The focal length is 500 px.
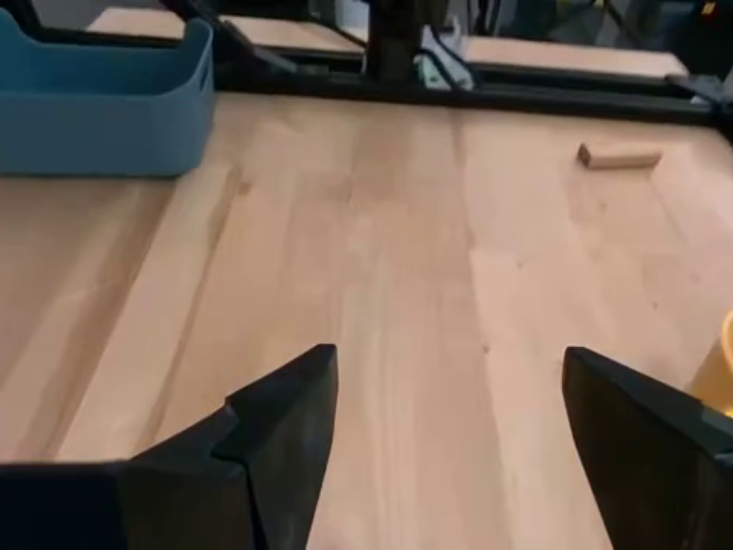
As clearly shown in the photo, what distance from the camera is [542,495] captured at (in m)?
0.25

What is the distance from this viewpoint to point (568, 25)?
79.73 inches

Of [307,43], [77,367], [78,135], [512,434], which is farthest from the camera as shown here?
[307,43]

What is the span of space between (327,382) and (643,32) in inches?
96.91

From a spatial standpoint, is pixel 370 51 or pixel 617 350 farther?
pixel 370 51

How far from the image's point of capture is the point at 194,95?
0.38 metres

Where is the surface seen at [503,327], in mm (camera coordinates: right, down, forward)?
(92, 35, 326)

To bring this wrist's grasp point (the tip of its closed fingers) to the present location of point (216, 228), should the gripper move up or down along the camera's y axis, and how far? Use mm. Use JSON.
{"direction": "up", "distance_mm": 54}

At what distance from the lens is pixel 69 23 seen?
61.3 cm

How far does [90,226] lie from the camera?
1.238 feet

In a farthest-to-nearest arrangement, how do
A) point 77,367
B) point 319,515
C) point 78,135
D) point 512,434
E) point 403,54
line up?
point 403,54 → point 78,135 → point 77,367 → point 512,434 → point 319,515

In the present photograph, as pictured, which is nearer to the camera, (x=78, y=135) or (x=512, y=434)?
(x=512, y=434)

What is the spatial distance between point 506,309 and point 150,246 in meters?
0.26

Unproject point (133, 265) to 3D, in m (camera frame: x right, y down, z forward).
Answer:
(-0.161, -0.007, 0.353)

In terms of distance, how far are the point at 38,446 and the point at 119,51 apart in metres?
0.35

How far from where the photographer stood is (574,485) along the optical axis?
0.26m

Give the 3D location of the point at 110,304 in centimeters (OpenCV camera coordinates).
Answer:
(-16.5, 1.9, 32.9)

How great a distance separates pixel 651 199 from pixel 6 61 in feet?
1.90

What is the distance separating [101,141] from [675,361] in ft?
1.43

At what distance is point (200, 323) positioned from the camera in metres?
0.32

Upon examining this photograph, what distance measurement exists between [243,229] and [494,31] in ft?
6.50

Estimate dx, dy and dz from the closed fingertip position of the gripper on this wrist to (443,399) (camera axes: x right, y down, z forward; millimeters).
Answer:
(28, 54, 181)

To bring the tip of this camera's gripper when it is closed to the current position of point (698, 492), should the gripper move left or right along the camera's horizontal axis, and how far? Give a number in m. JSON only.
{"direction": "right", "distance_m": 0.025}

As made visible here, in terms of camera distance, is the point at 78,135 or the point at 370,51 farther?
the point at 370,51

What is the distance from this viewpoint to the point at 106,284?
0.34 metres

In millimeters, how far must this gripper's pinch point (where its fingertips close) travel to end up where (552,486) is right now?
193

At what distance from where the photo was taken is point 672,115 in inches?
20.11
